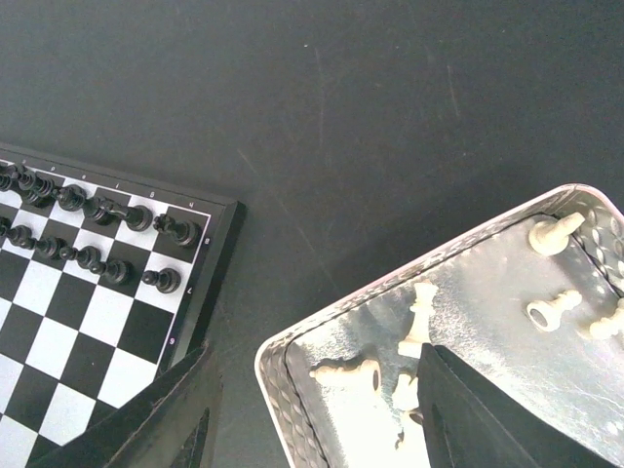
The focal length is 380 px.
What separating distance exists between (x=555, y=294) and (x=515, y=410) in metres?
0.162

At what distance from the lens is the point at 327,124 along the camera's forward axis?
253 millimetres

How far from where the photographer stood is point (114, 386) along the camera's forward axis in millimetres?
229

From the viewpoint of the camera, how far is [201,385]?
8.0 cm

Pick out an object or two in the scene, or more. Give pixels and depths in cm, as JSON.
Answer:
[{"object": "board", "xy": [59, 322], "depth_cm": 24.9}]

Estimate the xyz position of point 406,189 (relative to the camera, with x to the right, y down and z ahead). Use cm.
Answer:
(5.9, -2.7, 22.9)

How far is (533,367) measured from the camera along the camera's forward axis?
0.188 metres

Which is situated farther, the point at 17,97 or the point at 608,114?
the point at 17,97

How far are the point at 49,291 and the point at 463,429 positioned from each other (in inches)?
10.97

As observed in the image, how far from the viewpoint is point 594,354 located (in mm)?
183

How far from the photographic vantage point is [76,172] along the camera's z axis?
0.278 meters

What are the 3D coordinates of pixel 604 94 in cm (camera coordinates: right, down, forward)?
(16.8, -8.0, 21.4)

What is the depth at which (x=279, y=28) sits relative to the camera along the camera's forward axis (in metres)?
0.282

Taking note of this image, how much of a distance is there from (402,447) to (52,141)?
0.340 meters

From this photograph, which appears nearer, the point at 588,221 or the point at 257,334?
the point at 588,221

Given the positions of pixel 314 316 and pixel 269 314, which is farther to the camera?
pixel 269 314

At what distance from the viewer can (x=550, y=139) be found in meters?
0.215
